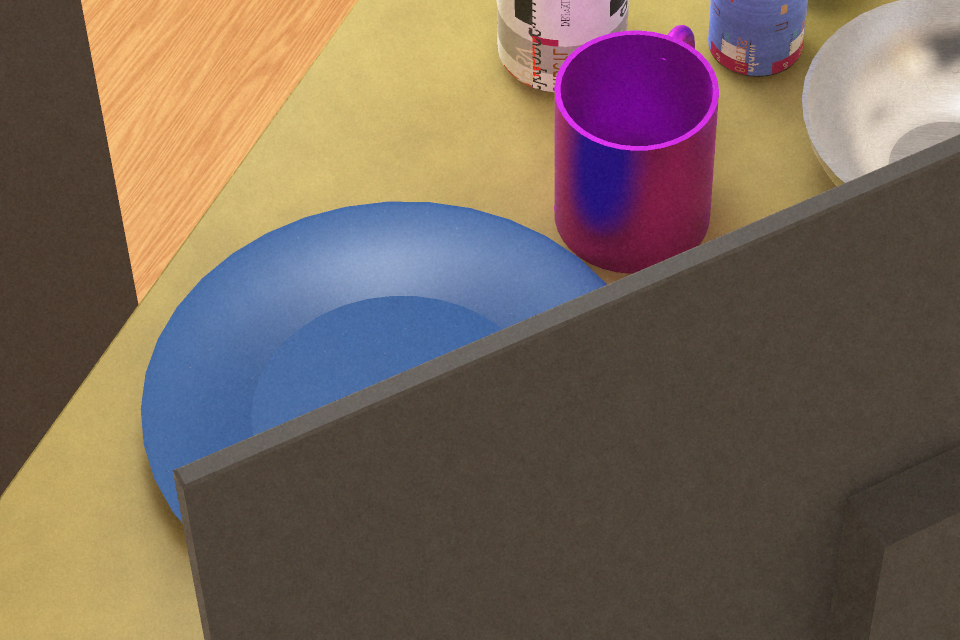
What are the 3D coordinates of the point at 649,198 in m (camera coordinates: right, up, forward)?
(0.086, 0.062, 1.379)

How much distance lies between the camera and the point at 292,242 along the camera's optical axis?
1424 mm

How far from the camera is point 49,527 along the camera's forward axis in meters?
1.333

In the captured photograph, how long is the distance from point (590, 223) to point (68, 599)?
1.080 feet

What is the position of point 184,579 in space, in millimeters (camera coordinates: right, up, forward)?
(-143, -125, 1313)

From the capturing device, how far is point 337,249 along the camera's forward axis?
1.424 meters

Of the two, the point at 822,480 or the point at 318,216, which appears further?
the point at 318,216

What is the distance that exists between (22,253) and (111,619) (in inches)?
30.89

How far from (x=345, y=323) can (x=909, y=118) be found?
33.3 cm

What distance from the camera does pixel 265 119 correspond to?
2.693m

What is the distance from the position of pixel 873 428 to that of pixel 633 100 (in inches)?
19.51

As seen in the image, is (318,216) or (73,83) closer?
(318,216)

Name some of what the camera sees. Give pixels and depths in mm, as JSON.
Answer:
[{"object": "mug", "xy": [626, 184], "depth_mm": 1371}]

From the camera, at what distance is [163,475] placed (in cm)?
133.1

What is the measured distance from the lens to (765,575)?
3.321 ft

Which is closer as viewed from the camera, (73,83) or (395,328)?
(395,328)

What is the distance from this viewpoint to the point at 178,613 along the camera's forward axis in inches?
51.22

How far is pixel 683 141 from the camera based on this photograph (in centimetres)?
135.4
